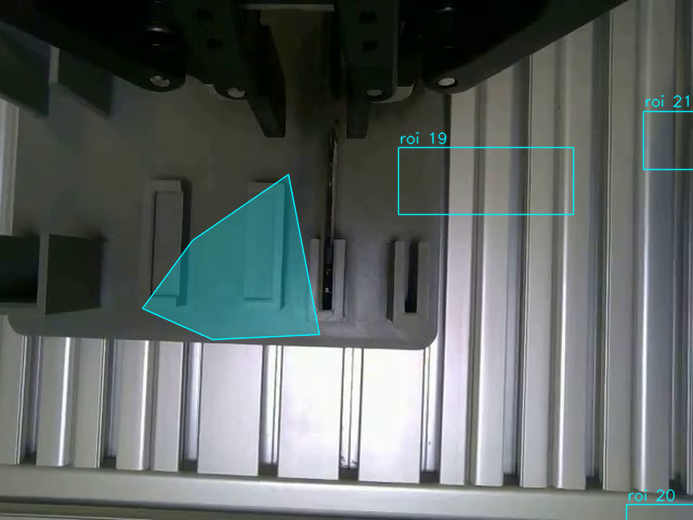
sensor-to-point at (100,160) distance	20.5 cm
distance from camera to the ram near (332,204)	20.2 cm
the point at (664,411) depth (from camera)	20.7 cm
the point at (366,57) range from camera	9.1 cm
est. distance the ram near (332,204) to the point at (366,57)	11.3 cm
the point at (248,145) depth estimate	20.4 cm
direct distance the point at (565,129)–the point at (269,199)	15.0 cm
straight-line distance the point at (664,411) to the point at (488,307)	10.0 cm
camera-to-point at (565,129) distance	21.0 cm
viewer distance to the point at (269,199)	19.6 cm
